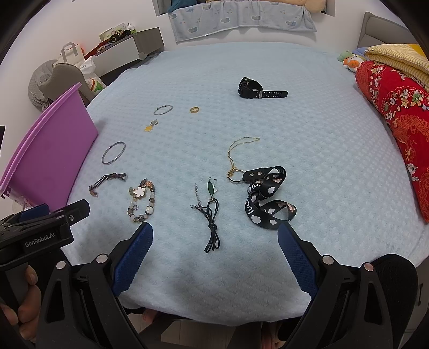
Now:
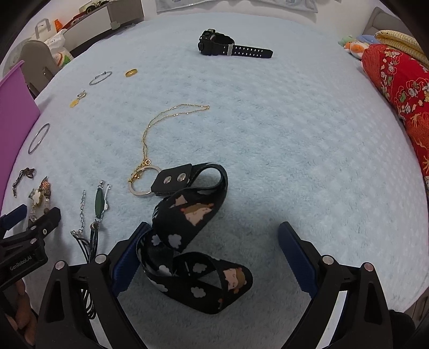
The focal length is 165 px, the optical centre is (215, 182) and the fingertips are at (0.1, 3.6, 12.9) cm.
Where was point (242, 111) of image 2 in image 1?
[277, 140]
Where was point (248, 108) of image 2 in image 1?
[279, 138]
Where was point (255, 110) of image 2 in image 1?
[283, 139]
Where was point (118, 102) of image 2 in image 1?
[198, 133]
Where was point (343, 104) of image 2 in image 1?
[335, 127]
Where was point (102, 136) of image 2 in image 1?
[196, 154]
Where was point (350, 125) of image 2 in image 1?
[339, 140]
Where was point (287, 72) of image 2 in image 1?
[299, 109]
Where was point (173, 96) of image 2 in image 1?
[237, 132]
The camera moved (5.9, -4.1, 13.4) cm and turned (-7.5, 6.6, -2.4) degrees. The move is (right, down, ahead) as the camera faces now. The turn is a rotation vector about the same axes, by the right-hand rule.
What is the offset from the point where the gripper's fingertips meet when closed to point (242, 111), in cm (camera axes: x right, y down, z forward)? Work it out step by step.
In image 1: (277, 140)
Lens distortion: too large to triangulate
Depth ≈ 15.2 cm
Right of the camera ≈ 2.7 cm
Down from the camera ≈ -7.2 cm
From the fingertips = (right, down, depth) - fingertips = (2.7, -7.2, 15.2) - (0.1, 3.6, 12.9) = (2.6, -10.8, 2.3) cm
Between the fingers? no
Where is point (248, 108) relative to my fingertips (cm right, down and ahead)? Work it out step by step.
In image 1: (279, 138)
Lens distortion: too large to triangulate
Depth ≈ 15.5 cm
Right of the camera ≈ 3.3 cm
Down from the camera ≈ -7.7 cm
From the fingertips = (right, down, depth) - fingertips = (3.3, -7.7, 15.5) - (0.1, 3.6, 12.9) = (3.2, -11.3, 2.6) cm
Between the fingers? no
